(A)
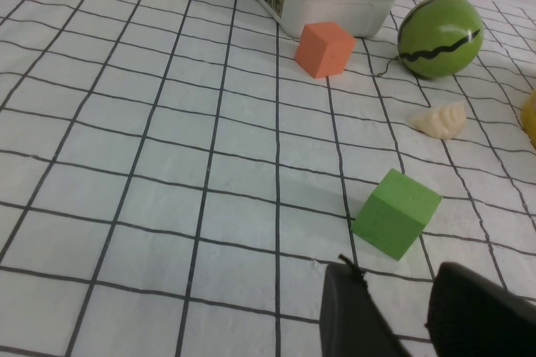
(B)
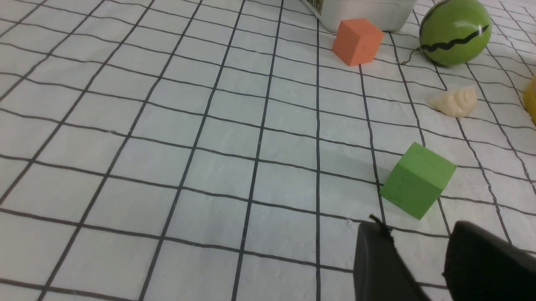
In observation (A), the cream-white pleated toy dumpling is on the right.
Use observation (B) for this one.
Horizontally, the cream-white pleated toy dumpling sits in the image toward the right.
